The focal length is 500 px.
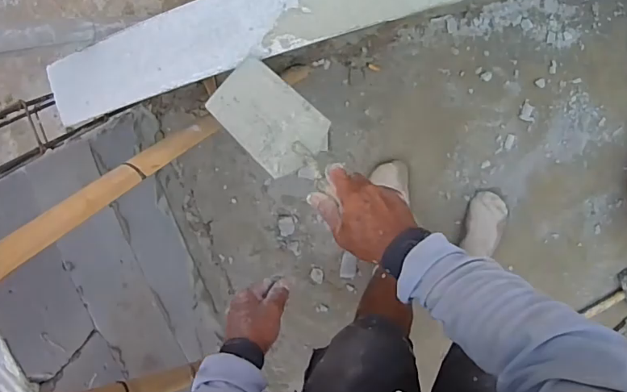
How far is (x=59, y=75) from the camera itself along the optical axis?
639 millimetres

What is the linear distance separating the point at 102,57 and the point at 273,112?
25.7cm

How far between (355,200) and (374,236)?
0.141 ft

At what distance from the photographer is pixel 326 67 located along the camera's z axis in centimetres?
97.0

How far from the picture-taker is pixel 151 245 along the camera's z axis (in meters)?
0.998

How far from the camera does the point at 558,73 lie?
0.918 m

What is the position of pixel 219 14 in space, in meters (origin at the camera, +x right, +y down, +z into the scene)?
(-0.118, -0.221, 0.579)

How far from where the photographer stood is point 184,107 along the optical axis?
102.0cm

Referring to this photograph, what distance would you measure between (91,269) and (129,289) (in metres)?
0.113

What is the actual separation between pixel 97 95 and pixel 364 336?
51.8cm

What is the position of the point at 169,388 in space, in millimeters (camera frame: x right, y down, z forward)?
(-215, 295, 692)

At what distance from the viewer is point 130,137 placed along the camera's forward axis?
1.002m

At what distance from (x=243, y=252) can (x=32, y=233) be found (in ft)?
2.149

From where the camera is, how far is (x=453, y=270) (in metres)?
0.438

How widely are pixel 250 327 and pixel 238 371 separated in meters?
0.067

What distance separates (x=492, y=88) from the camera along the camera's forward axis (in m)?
0.949

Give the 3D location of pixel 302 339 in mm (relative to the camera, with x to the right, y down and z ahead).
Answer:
(-27, 350, 1178)

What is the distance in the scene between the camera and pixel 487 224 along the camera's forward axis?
3.358ft
